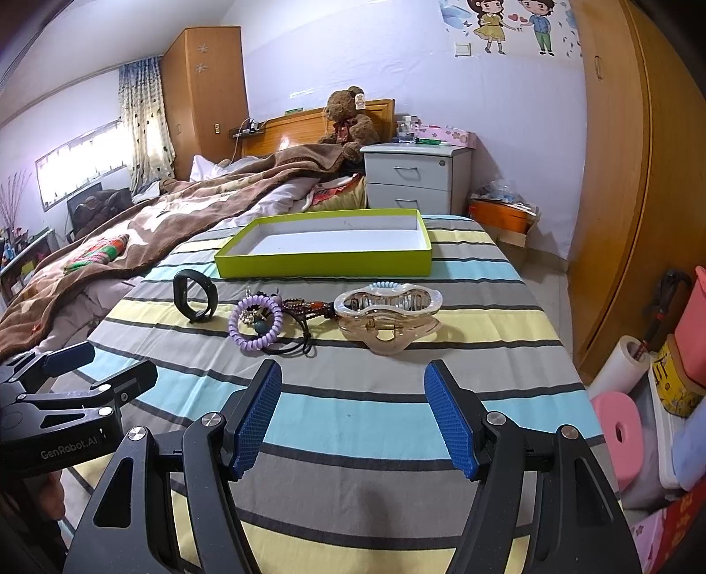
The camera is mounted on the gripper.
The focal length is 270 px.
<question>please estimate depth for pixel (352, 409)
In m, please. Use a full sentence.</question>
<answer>The camera sees pixel (352, 409) at a depth of 0.179 metres.</answer>
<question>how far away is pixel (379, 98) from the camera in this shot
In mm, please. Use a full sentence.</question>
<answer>From where the picture was taken, pixel (379, 98) is about 1316 millimetres away.</answer>
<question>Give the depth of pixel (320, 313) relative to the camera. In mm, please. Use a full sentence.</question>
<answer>The z-distance from the camera to pixel (320, 313) is 249 millimetres.</answer>
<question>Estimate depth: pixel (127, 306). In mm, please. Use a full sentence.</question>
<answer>The distance from the camera to pixel (127, 306) is 314 millimetres.</answer>
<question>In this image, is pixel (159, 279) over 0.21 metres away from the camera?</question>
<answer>Yes</answer>
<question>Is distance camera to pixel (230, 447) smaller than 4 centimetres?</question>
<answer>No</answer>
